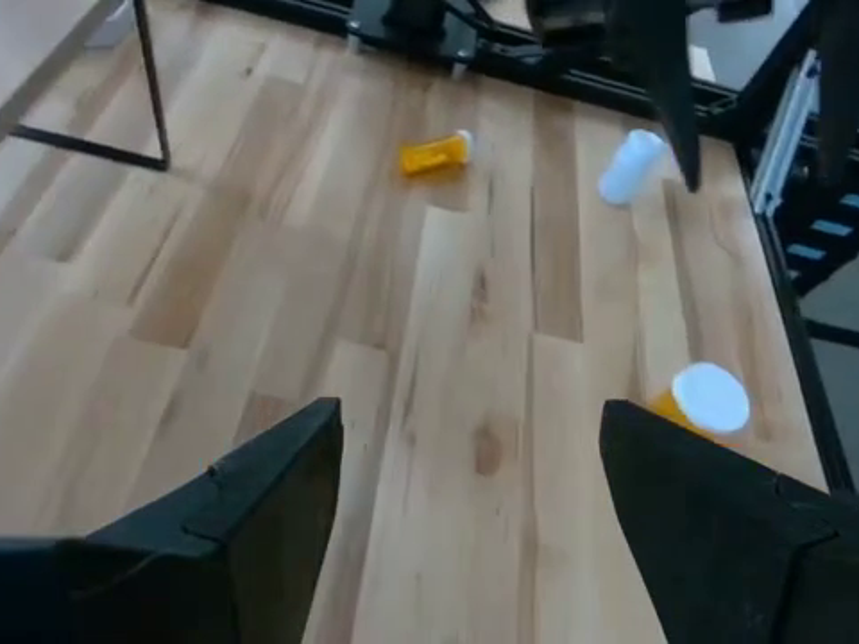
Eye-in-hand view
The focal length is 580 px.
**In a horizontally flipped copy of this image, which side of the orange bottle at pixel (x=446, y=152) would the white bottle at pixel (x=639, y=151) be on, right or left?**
left

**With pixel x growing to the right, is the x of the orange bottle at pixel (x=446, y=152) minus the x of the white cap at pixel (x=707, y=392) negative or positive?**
negative

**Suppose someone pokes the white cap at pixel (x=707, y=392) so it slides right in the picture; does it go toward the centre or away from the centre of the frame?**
away from the centre

